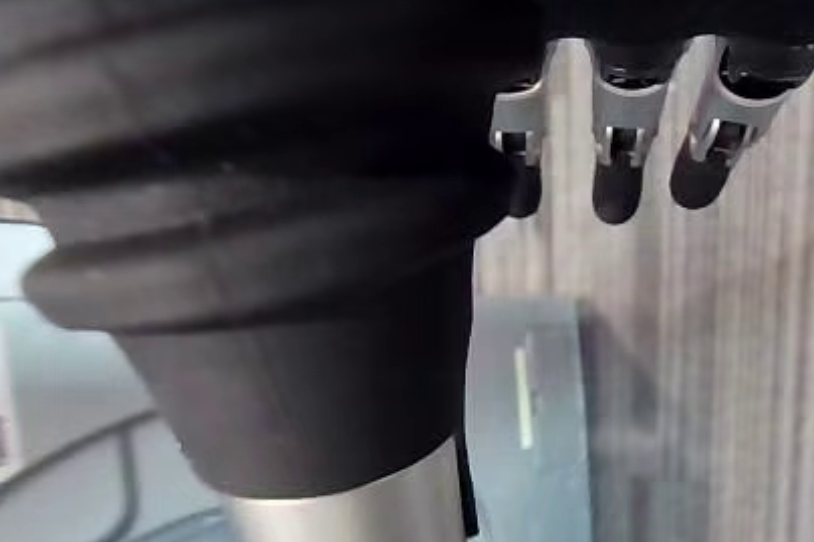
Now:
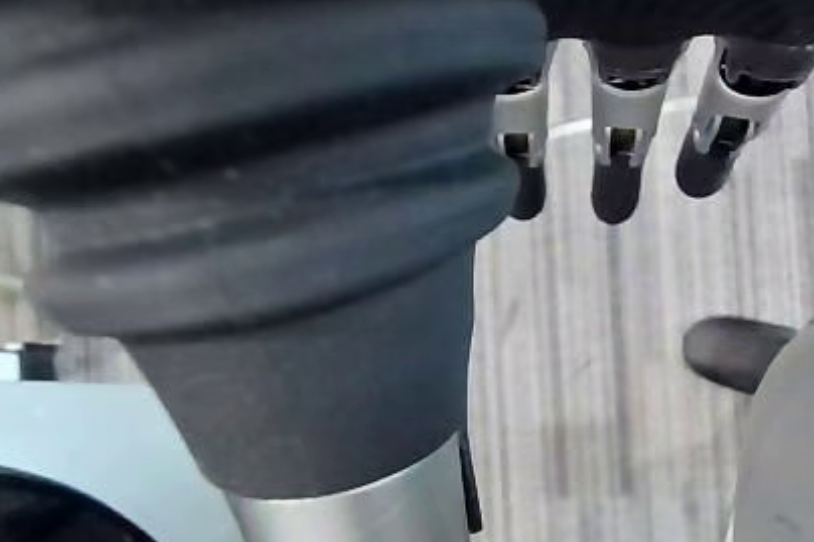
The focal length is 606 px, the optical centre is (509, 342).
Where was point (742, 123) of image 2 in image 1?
on the gripper
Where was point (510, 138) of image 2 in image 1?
on the gripper
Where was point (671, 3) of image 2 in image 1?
on the gripper
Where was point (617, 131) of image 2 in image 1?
on the gripper
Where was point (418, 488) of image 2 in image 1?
on the gripper
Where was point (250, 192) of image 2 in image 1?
on the gripper
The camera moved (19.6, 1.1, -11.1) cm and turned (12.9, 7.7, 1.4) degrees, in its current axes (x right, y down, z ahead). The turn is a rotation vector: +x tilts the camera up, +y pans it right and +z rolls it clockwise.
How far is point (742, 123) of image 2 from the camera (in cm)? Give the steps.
Match in image 1: it moves with the camera, so can't triangulate
Depth by eye ≈ 13.9 cm
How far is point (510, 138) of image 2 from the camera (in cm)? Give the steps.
Match in image 1: it moves with the camera, so can't triangulate
Depth by eye ≈ 13.4 cm
